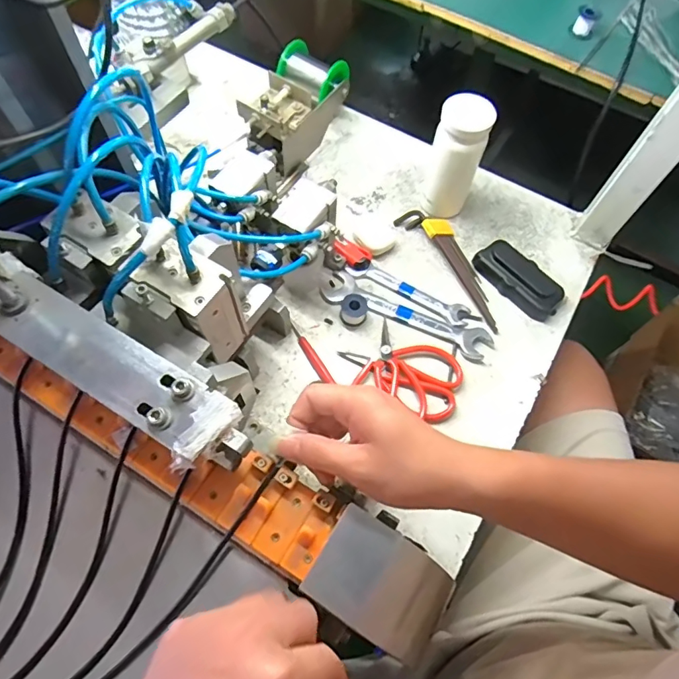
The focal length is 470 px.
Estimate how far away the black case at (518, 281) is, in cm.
55.6
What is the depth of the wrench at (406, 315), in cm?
53.8
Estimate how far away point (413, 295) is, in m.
0.547
